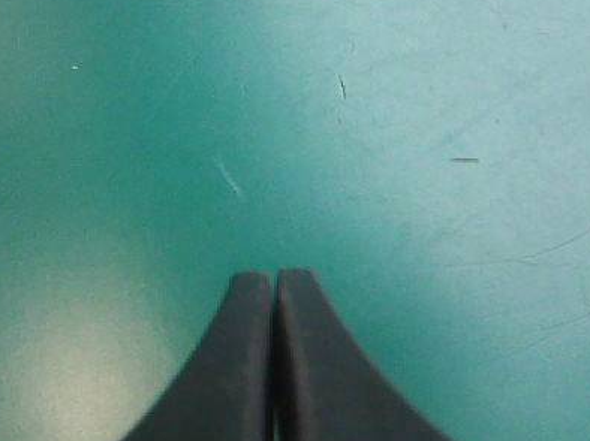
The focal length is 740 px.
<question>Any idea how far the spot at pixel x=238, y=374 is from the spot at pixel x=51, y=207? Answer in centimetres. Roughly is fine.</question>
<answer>I get 21cm.</answer>
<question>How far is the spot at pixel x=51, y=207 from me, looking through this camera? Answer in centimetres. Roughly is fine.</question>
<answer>Looks like 28cm.</answer>
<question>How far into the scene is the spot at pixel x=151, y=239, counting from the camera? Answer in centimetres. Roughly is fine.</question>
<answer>It's 27cm away.</answer>
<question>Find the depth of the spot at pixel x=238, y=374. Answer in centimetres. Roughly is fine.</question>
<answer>Maybe 9cm.</answer>
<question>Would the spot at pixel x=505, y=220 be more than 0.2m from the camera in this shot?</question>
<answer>yep</answer>
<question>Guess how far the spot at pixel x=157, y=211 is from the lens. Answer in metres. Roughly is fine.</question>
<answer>Its depth is about 0.27m.</answer>
